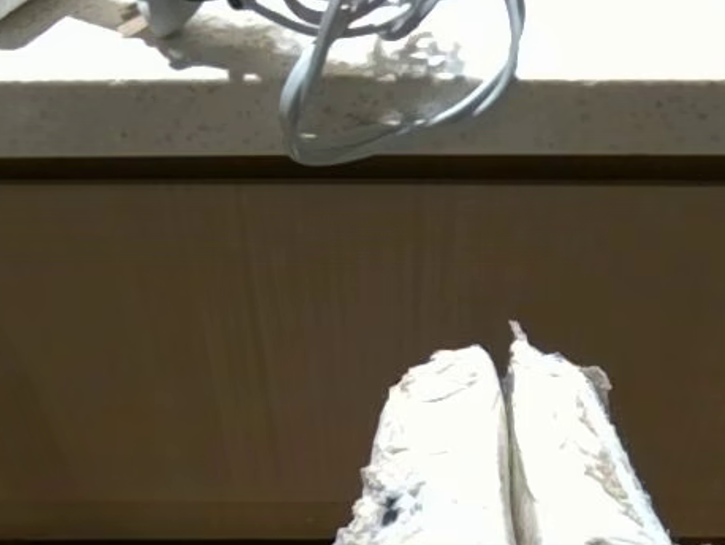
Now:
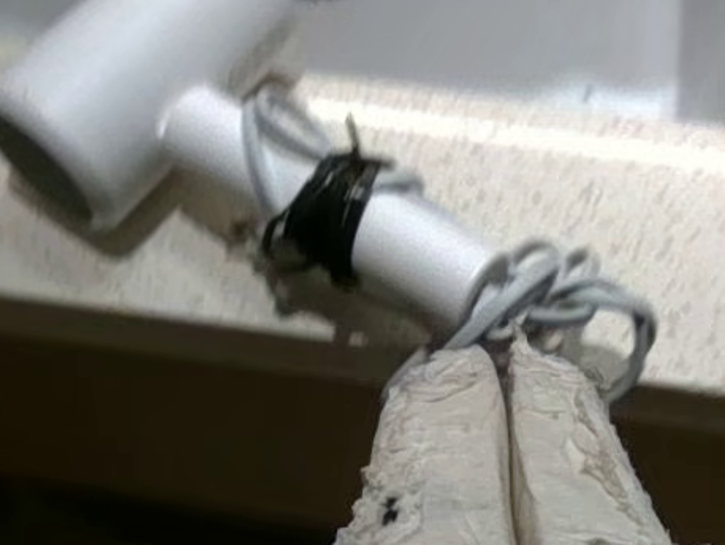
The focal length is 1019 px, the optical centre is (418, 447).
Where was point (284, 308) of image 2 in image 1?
[178, 64]
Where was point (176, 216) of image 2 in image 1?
[68, 18]
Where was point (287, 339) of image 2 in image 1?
[184, 90]
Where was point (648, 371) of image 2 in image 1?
[524, 61]
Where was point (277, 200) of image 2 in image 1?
out of view
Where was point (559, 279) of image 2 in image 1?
out of view
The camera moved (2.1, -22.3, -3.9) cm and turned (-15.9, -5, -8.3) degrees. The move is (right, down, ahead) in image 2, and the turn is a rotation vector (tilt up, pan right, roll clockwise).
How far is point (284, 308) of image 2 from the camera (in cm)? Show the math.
In image 1: (178, 64)
Lens distortion: small
Without the rotation = (178, 64) rotated by (15.9, 5, 8.3) degrees = (327, -328)
Parallax in y = -328 − 308 = -636 px
Pixels from centre = -328 − 447 = -775 px
Depth = (focal length × move down − pixels from centre × move ahead) ÷ parallax = (1019 × (-22.3) − (-775) × (-3.9)) ÷ (-636) = (-22723.7 − 3022.5) ÷ (-636) = -25746.2 ÷ (-636) = 40.5 cm
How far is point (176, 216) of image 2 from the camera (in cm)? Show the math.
In image 1: (68, 18)
Lens distortion: small
Without the rotation = (68, 18) rotated by (15.9, 5, 8.3) degrees = (208, -403)
Parallax in y = -403 − 216 = -619 px
Pixels from centre = -403 − 447 = -850 px
Depth = (focal length × move down − pixels from centre × move ahead) ÷ parallax = (1019 × (-22.3) − (-850) × (-3.9)) ÷ (-619) = (-22723.7 − 3315) ÷ (-619) = -26038.7 ÷ (-619) = 42.1 cm
